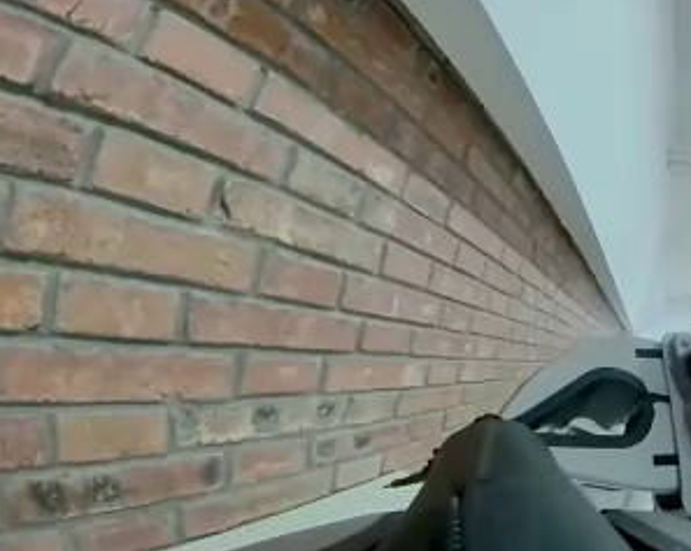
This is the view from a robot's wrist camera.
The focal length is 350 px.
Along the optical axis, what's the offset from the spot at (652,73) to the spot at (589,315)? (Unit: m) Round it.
Roughly 0.54 m.
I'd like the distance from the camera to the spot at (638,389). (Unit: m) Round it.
Roughly 0.13 m.
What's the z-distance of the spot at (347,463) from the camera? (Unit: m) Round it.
Roughly 0.54 m.
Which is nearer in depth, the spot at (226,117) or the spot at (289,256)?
The spot at (226,117).
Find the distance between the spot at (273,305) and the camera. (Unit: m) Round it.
Roughly 0.43 m.
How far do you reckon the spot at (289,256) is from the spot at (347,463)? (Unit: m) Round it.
Roughly 0.34 m.
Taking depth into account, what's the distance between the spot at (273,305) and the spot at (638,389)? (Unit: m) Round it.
Roughly 0.38 m.
